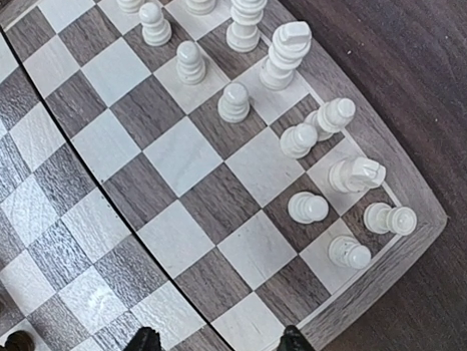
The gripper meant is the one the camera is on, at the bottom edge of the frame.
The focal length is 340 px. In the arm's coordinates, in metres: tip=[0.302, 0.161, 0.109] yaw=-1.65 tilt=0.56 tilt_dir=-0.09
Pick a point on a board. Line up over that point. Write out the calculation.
Board: pixel (198, 188)
Going straight down, the gripper lands at: (218, 288)
Error right in the image ≈ -0.009 m
Error up in the image ≈ 0.051 m
Image right, in the arm's axes = (cos(yaw), sin(yaw)) = (cos(-1.65), sin(-1.65)) = (-0.079, -0.997)
Image up, in the arm's axes = (-sin(yaw), cos(yaw)) = (0.997, -0.079)
Move = error right * image right + error up * image up = -0.009 * (-0.079, -0.997) + 0.051 * (0.997, -0.079) = (0.052, 0.005) m
New position = tip + move = (0.302, 0.161) + (0.052, 0.005) = (0.354, 0.166) m
Distance to move = sqrt(0.052^2 + 0.005^2) = 0.052 m
Lined up to begin with (within 0.02 m)? 0.052 >= 0.02, so no
